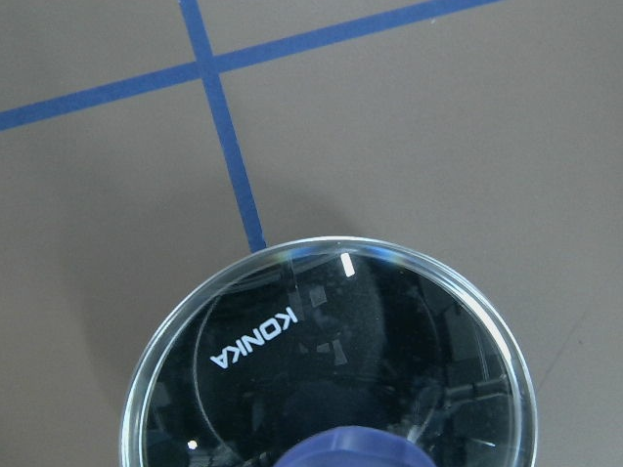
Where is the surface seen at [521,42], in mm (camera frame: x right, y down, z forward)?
(126, -115, 272)

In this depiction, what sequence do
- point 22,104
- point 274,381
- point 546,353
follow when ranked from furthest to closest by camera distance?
point 546,353 → point 22,104 → point 274,381

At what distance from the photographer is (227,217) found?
0.267 meters

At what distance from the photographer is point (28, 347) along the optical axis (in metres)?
0.265

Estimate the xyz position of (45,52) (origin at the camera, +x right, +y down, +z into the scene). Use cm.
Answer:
(-14.9, -10.2, 25.3)

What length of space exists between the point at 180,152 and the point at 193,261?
0.064 metres

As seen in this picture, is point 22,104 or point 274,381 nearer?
point 274,381

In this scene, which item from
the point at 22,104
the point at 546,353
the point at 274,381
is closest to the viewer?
the point at 274,381

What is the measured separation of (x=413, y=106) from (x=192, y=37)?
0.134 metres

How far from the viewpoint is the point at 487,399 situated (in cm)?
22.9

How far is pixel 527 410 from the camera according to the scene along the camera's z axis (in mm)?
224

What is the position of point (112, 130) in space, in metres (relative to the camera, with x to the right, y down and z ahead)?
(-0.113, -0.059, 0.259)

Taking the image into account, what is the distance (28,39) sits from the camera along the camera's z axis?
25.2cm

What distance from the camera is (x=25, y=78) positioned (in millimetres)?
254

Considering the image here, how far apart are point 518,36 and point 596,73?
0.177 ft

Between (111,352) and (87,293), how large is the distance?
0.038 m

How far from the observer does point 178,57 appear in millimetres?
259

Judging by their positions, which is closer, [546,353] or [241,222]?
[241,222]

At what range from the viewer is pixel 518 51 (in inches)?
10.72

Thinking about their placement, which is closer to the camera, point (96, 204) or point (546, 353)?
point (96, 204)

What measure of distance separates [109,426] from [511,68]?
1.063ft

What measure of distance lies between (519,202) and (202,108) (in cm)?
19.9

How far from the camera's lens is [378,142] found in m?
0.271
